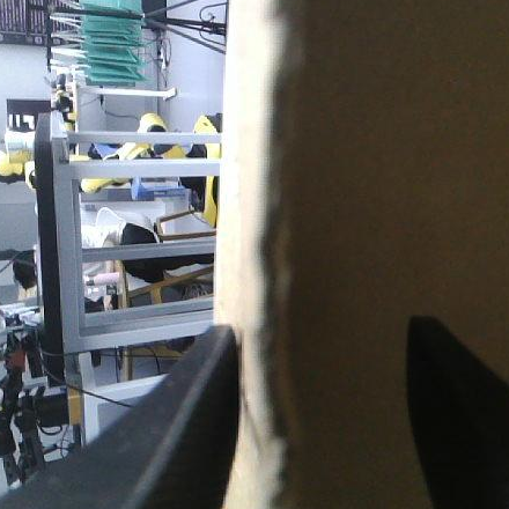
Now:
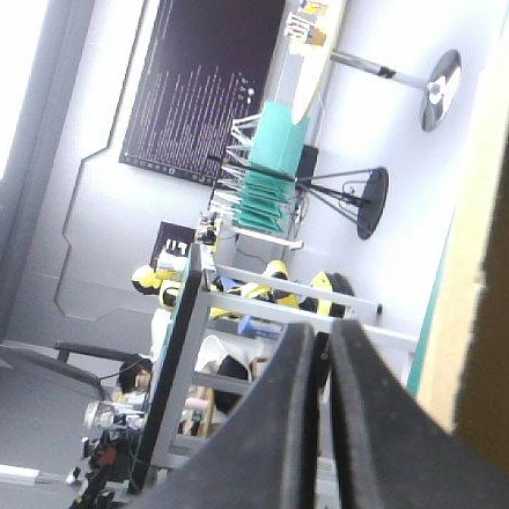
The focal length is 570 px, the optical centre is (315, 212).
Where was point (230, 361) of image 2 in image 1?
[132, 228]
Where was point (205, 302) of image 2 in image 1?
[68, 175]
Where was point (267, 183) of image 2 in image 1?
[112, 26]
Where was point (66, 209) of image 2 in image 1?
out of view
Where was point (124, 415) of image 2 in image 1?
[16, 315]
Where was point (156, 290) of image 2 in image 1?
[21, 176]
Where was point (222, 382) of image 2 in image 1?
[131, 251]
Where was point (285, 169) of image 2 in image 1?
[127, 5]
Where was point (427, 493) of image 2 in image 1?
on the gripper
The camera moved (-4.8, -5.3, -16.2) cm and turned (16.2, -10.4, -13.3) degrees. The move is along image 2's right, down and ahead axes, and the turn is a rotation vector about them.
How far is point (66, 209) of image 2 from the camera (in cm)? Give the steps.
In image 1: out of view, so can't triangulate
Depth by eye: about 493.0 cm
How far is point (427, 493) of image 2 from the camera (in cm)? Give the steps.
In image 1: it moves with the camera, so can't triangulate
Depth by eye: about 6.2 cm
